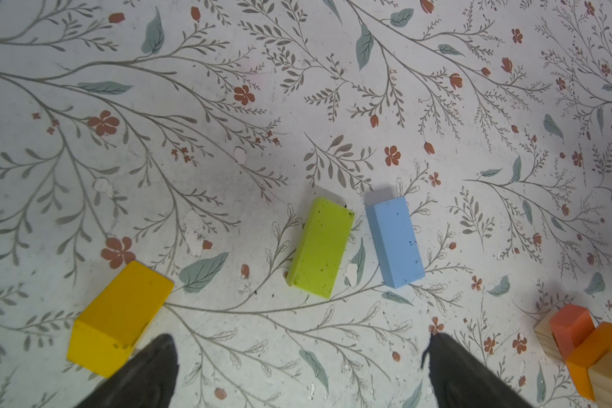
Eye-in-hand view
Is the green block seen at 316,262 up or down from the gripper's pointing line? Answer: Down
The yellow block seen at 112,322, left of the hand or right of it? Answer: Left
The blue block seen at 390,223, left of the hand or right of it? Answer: Right
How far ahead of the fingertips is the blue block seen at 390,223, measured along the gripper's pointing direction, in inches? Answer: 4.4 inches
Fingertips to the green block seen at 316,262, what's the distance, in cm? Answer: 9.0 centimeters
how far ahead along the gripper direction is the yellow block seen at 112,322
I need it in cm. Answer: 3.6 centimeters
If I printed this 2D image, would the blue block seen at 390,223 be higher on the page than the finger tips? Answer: Yes
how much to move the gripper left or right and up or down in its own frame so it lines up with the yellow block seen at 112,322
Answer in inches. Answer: 3.9 inches to the left; 1.1 inches down
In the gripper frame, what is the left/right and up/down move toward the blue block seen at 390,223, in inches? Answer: 2.6 inches to the right; 0.8 inches down
